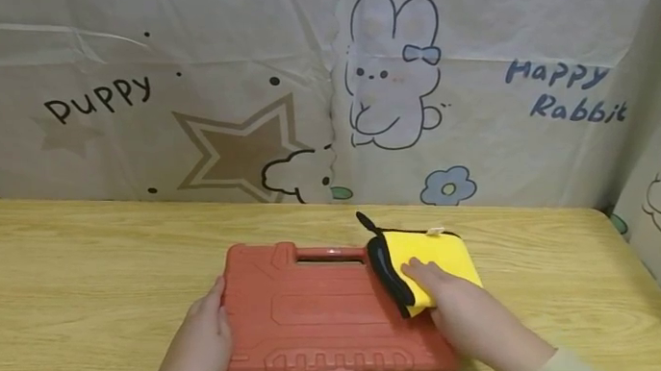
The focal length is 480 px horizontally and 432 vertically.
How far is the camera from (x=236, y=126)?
0.66m

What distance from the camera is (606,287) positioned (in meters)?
0.69

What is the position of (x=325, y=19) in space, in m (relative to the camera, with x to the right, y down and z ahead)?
(-0.006, -0.220, 0.559)

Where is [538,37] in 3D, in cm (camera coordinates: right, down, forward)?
(28.5, -22.5, 63.7)

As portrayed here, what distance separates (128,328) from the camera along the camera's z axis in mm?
584

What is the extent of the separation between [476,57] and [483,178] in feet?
0.76

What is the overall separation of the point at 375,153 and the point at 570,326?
0.37 metres

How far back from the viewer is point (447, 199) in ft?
2.58

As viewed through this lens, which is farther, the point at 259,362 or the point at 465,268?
the point at 465,268

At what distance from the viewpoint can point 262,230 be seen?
0.72 metres

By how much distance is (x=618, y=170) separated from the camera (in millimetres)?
784

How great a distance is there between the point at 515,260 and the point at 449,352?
258mm

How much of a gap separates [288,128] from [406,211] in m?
0.25

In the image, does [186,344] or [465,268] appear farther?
[465,268]

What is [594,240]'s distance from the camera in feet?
2.50

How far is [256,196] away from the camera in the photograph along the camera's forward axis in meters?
0.76

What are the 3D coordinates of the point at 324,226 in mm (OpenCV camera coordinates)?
(-8, 67, 728)

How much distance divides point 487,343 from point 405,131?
14.42 inches

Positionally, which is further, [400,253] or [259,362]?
[400,253]

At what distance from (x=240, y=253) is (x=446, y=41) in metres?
0.41

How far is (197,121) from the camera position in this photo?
652 millimetres
